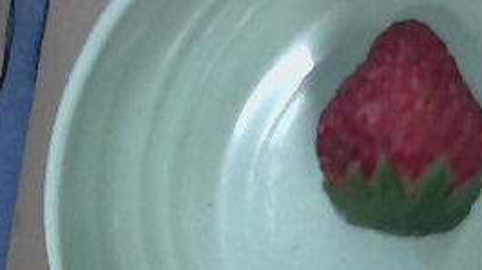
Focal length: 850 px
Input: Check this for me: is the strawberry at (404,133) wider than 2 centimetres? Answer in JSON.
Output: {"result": true}
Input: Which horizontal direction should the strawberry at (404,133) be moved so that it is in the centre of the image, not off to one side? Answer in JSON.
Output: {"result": "left"}
